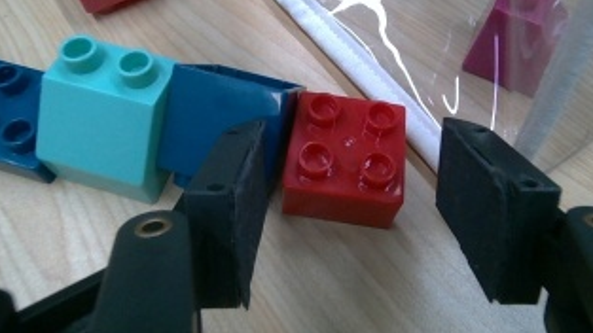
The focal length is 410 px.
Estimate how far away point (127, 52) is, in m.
0.107
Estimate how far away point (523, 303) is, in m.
0.074
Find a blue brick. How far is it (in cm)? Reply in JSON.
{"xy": [203, 116], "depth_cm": 10.9}
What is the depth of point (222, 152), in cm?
8.0
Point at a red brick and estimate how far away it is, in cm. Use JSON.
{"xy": [347, 156], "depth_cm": 11.0}
